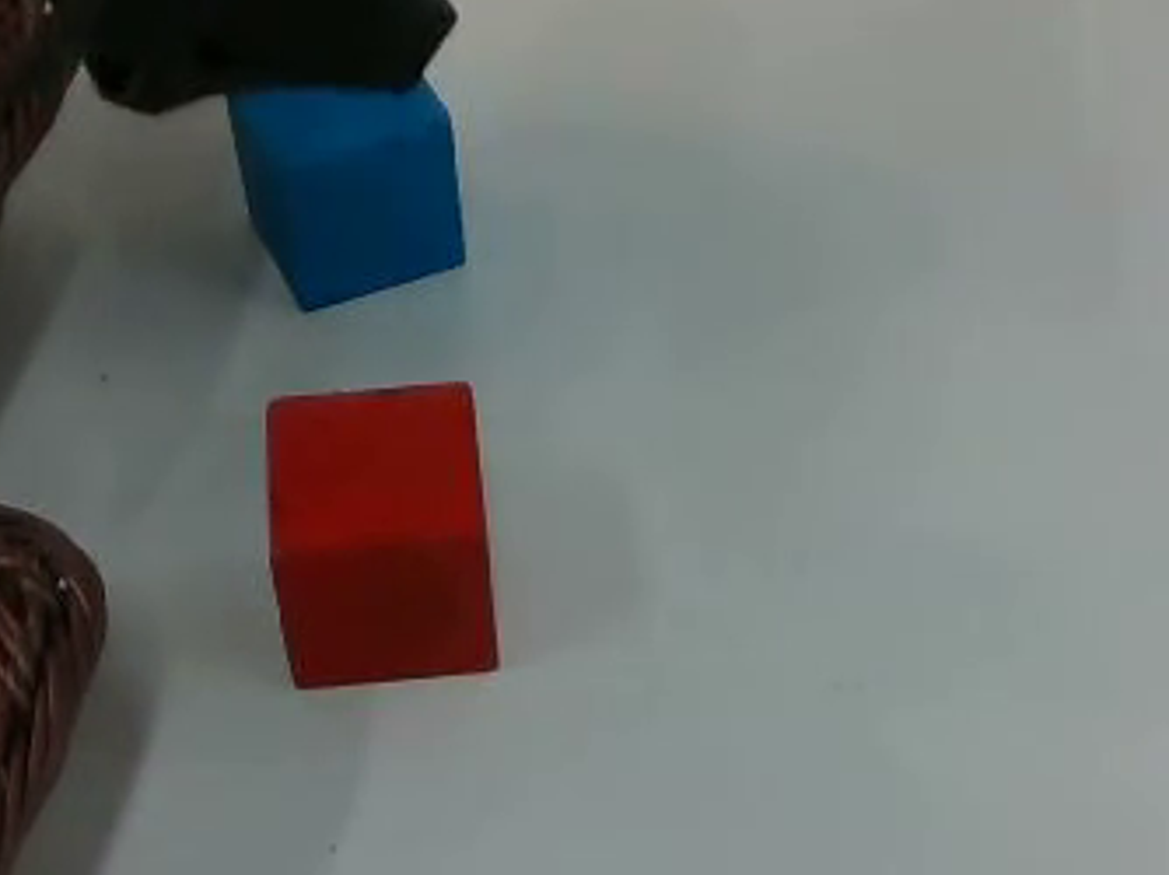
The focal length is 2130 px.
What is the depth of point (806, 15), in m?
0.663
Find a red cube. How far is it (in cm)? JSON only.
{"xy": [369, 467], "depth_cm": 47.5}
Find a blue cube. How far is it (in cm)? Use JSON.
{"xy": [344, 169], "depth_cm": 55.0}
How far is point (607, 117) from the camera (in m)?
0.634
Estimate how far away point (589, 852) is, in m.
0.464
